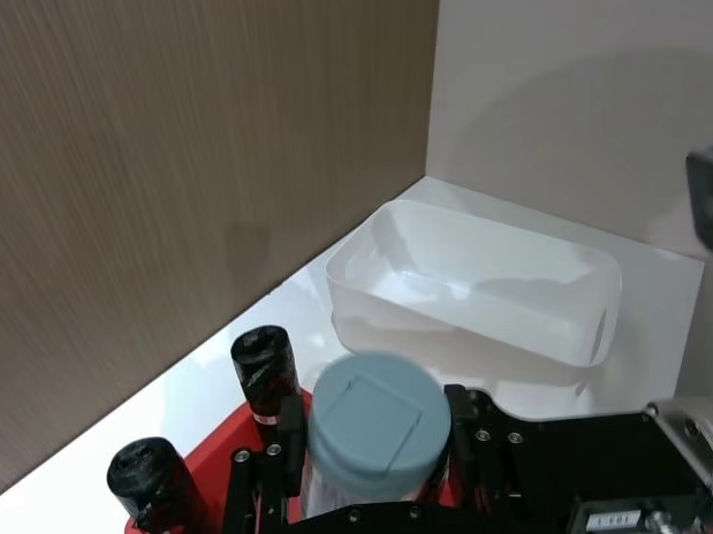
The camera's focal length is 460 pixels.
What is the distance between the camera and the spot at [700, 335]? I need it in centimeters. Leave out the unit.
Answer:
75.1
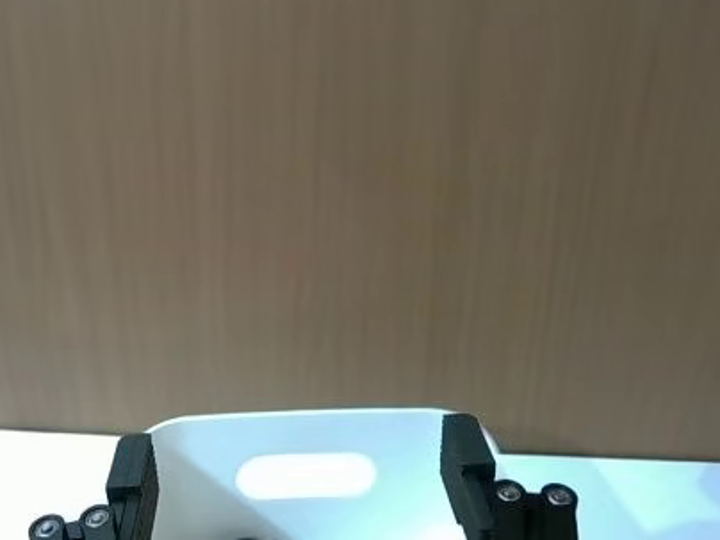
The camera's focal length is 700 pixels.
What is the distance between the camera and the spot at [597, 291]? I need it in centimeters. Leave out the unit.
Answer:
50.3
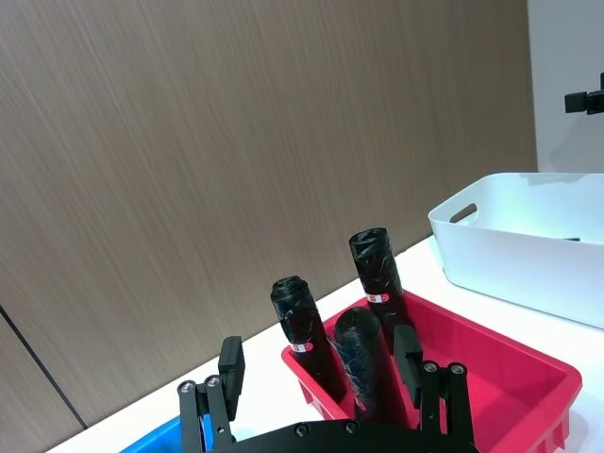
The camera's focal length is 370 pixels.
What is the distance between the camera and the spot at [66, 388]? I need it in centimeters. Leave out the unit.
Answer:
49.7
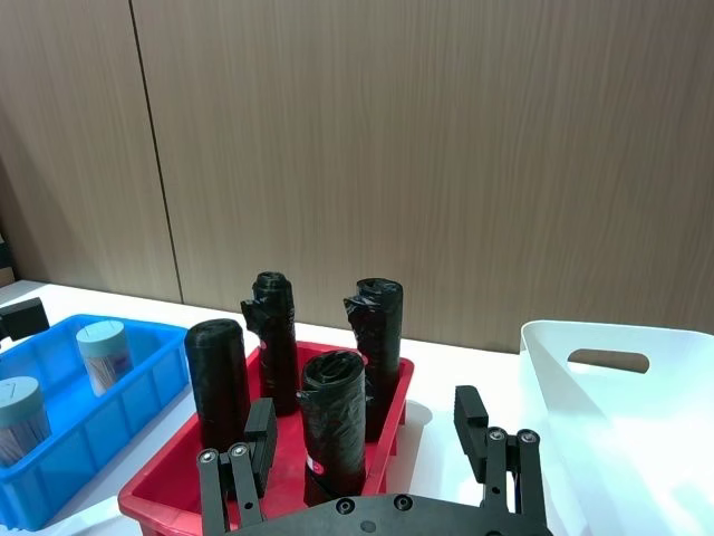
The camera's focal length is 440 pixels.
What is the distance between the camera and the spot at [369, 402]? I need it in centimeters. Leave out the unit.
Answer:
44.0
